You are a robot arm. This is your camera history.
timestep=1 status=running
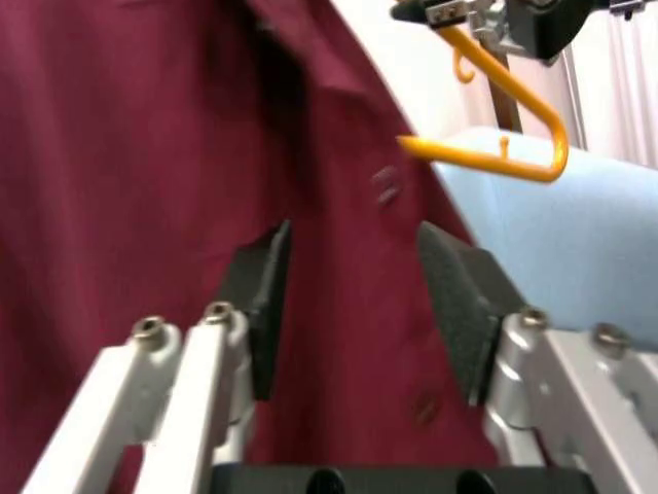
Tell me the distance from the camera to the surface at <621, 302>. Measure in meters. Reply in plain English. Its depth is about 0.569 m.
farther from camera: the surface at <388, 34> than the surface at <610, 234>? yes
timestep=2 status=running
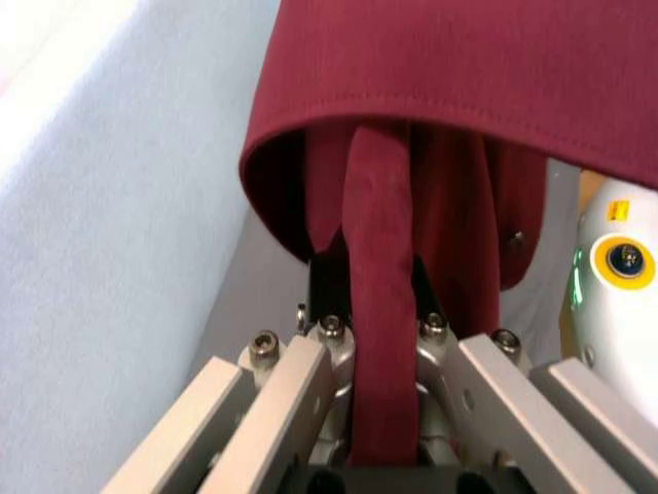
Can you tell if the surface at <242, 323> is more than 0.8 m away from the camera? no
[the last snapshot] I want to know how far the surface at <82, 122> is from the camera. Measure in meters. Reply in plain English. Estimated at 0.465 m.
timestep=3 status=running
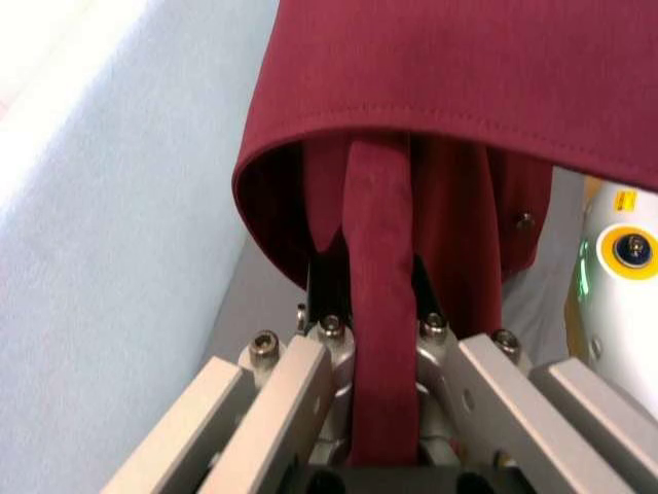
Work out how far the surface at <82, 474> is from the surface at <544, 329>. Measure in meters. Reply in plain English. Around 0.659 m.
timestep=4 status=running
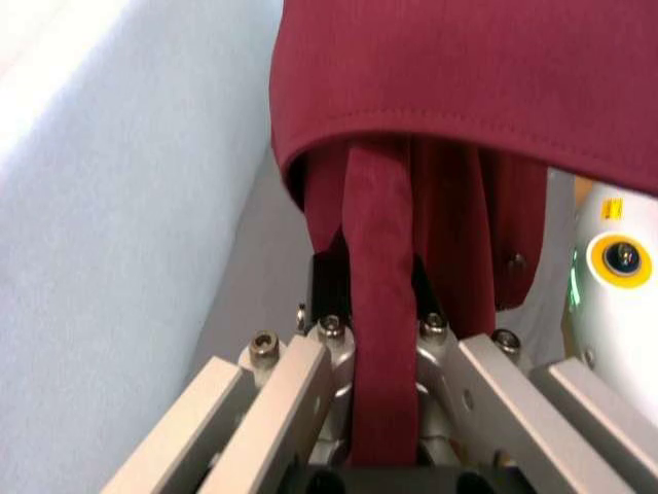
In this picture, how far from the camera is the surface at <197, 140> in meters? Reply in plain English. 0.627 m from the camera.
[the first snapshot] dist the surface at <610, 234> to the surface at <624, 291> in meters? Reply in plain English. It's about 0.079 m.
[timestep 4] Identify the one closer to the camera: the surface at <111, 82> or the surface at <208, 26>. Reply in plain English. The surface at <111, 82>, it seems.
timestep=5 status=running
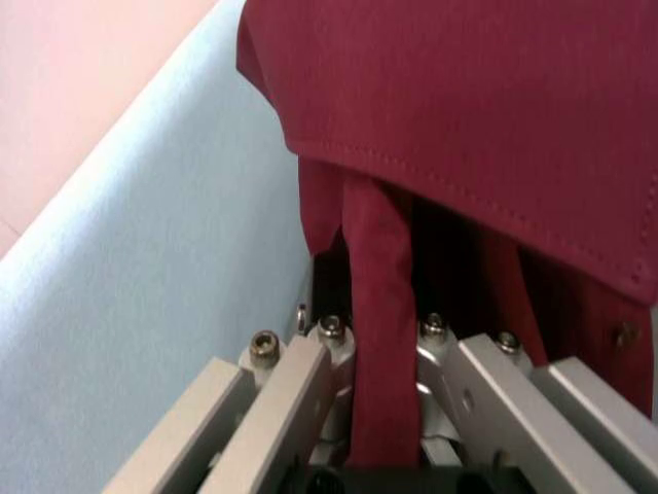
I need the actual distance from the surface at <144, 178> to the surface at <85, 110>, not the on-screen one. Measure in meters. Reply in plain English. Approximately 0.141 m.
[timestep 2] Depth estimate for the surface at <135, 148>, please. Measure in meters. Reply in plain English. Maybe 0.524 m.
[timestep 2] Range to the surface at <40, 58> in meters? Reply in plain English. It's 0.462 m away.
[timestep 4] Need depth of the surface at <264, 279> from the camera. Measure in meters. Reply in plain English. Close to 0.648 m.
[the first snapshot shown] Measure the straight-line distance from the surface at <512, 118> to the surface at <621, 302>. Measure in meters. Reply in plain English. I get 0.402 m.
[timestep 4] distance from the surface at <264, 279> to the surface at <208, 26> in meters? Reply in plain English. The distance is about 0.385 m.
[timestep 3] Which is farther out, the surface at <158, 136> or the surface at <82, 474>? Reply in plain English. The surface at <158, 136> lies farther out.
